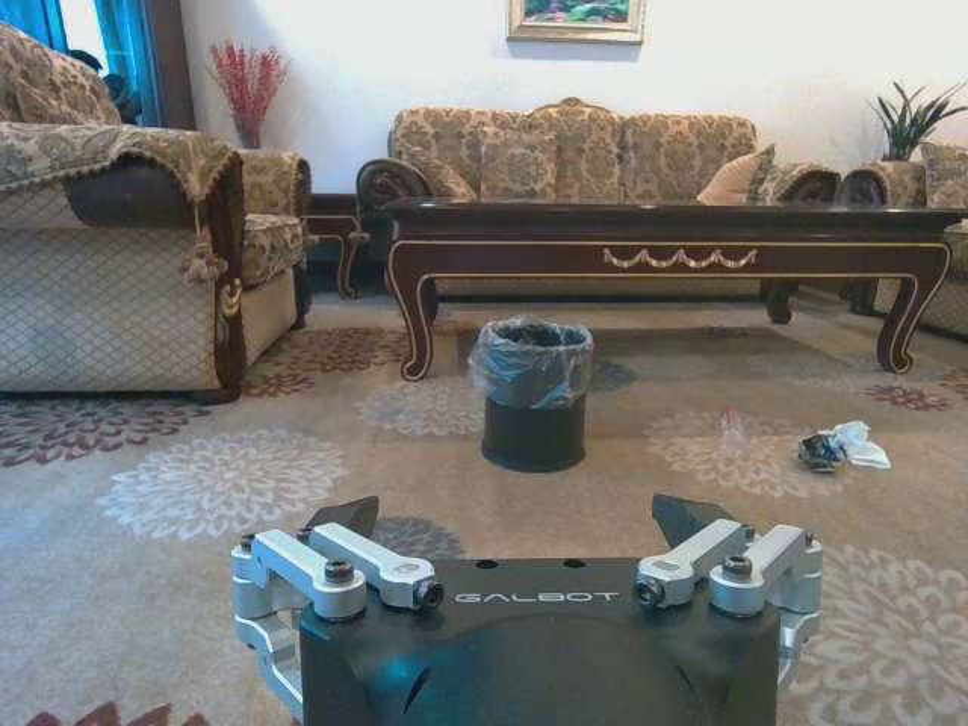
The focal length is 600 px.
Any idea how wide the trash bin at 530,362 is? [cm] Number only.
20.2
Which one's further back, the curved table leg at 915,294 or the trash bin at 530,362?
curved table leg
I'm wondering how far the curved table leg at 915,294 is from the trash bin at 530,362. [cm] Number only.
143.1
